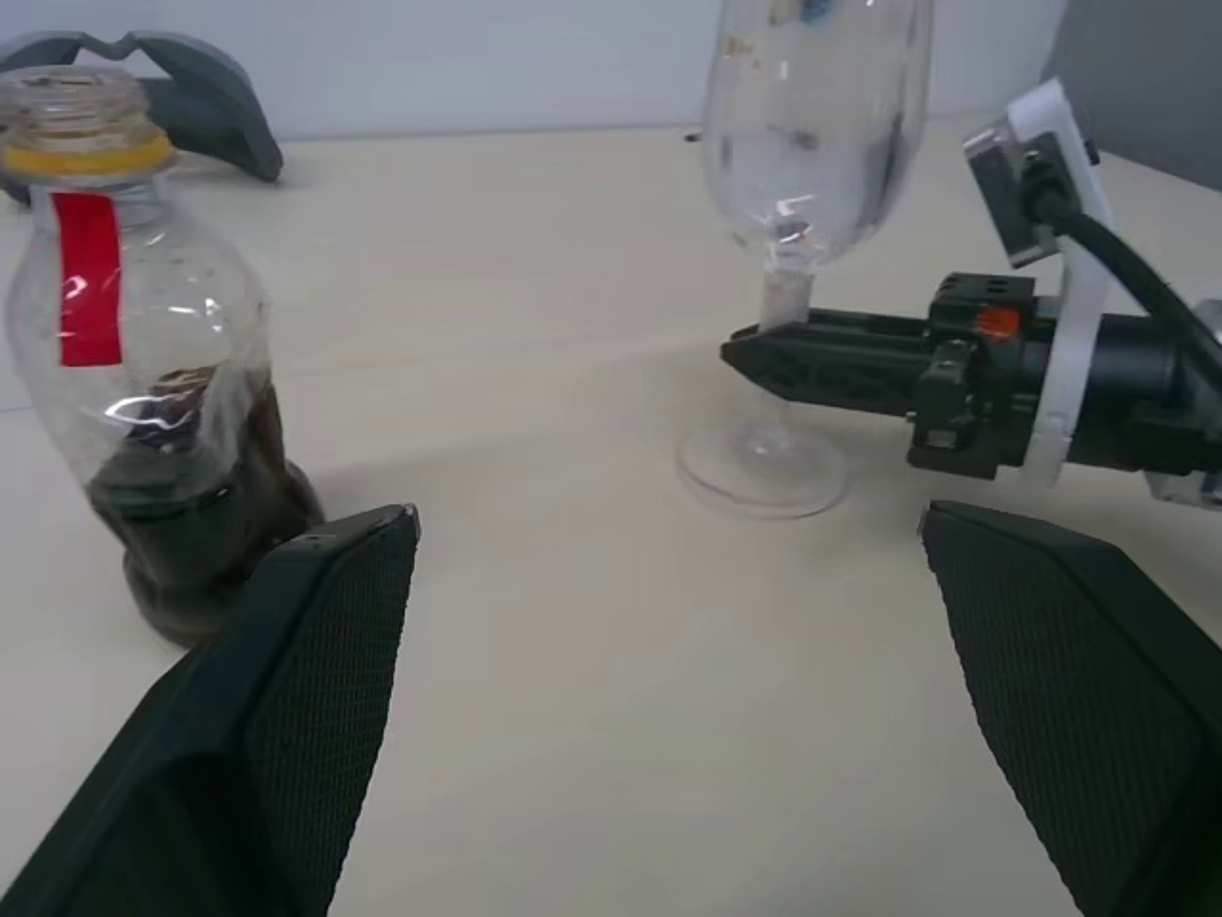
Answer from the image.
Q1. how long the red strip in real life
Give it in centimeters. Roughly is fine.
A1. approx. 4 cm

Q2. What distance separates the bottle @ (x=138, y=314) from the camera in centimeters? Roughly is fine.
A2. approx. 17 cm

